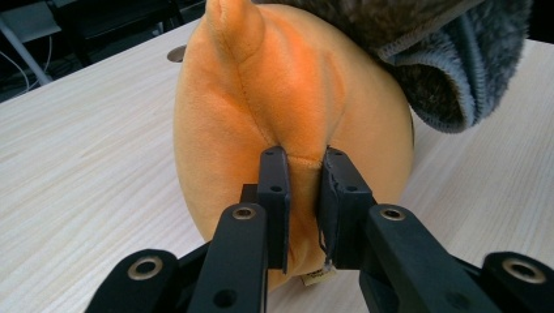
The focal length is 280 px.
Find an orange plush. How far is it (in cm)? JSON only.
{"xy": [284, 88], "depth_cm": 9.3}
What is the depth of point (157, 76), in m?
0.34
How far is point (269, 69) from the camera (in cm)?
9.3
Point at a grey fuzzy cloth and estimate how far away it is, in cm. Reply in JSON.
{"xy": [444, 43], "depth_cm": 11.5}
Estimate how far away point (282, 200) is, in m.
0.07
